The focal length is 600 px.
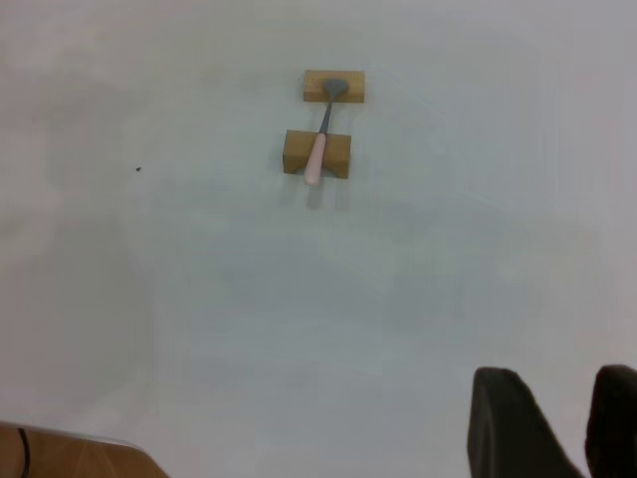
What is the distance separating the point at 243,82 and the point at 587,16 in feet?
1.270

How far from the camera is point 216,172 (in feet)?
1.849

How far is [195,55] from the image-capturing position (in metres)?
0.635

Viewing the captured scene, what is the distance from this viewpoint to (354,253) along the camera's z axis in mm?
524

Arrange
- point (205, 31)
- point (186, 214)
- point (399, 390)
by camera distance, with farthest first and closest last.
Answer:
point (205, 31)
point (186, 214)
point (399, 390)

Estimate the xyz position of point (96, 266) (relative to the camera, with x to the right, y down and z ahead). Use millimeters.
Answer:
(-184, 18, 515)

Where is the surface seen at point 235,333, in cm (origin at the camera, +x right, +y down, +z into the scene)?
(-6.3, 7.1, 48.7)

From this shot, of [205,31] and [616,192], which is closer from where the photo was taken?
[616,192]

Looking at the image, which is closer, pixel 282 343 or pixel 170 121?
pixel 282 343

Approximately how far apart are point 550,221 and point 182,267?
32.6 cm

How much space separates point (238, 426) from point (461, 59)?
17.07 inches

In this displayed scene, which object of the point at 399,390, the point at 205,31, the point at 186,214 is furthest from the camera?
the point at 205,31

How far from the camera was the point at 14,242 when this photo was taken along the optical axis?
20.63 inches

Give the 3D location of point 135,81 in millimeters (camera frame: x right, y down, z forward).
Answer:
(-180, -166, 617)

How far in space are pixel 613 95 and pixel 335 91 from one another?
0.281 m

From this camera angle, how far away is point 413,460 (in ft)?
1.443

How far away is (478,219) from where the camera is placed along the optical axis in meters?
0.541

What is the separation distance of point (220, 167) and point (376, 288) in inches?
7.36

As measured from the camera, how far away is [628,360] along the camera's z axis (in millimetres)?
479

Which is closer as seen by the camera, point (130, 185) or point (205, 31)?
point (130, 185)

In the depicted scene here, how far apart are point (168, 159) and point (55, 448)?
266 mm

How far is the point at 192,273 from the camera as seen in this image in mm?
512

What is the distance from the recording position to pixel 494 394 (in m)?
0.110
